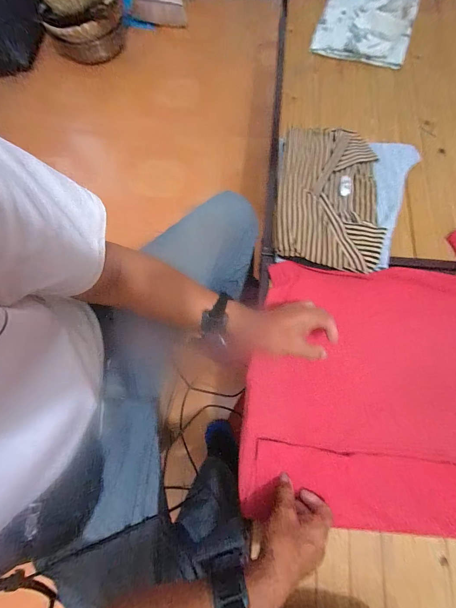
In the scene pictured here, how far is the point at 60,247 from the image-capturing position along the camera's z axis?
10.02 inches

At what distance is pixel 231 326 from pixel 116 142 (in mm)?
1438

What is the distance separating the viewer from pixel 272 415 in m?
0.450

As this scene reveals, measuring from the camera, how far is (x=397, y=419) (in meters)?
0.435

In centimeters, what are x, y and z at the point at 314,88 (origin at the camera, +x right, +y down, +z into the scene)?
(23.6, -57.5, 64.6)

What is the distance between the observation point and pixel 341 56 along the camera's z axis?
644 mm

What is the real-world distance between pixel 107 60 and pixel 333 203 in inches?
61.68

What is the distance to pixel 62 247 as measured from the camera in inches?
10.11

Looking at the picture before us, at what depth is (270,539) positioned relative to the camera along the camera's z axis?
1.066ft

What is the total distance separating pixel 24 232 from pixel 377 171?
60.7cm

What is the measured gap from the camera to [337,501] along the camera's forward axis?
0.398 metres

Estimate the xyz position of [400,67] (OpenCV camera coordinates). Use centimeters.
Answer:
(46.1, -62.8, 62.4)

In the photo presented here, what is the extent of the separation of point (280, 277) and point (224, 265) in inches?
4.70

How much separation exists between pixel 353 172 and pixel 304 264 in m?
0.228

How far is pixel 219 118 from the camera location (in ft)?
3.965

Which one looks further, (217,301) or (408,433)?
(408,433)

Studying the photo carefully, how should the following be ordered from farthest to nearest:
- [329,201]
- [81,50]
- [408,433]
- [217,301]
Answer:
[81,50]
[329,201]
[408,433]
[217,301]

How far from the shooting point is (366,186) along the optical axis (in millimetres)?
490

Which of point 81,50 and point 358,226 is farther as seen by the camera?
point 81,50

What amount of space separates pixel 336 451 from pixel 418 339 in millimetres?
266

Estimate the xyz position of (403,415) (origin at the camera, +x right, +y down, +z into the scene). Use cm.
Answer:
(32.0, 20.2, 43.7)

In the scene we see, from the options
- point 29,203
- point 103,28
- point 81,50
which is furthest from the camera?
point 81,50

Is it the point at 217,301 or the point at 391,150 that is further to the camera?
the point at 391,150
